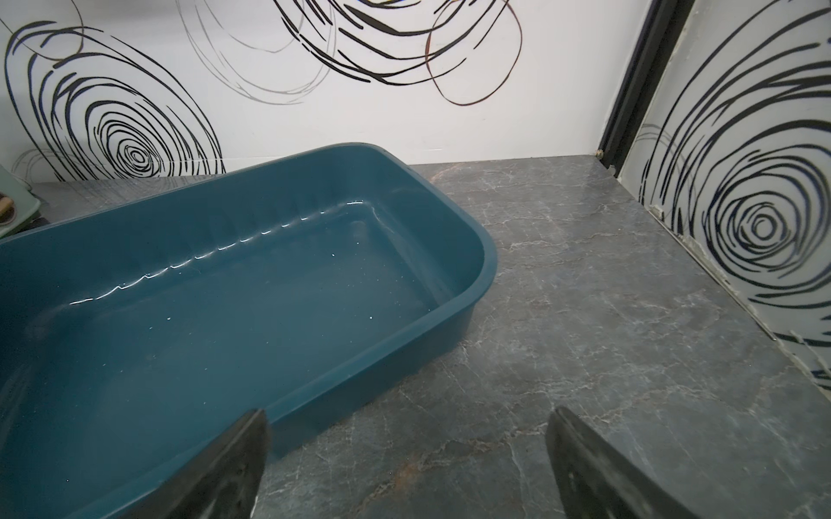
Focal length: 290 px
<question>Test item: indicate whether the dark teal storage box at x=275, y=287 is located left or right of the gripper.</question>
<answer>Left.</answer>
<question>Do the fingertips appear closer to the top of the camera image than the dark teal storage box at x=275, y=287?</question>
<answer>No.</answer>
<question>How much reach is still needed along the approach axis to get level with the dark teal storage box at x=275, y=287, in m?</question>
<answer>0.161 m.</answer>
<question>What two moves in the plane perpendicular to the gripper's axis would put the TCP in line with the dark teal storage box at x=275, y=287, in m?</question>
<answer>Left by 0.121 m; down by 0.051 m.</answer>
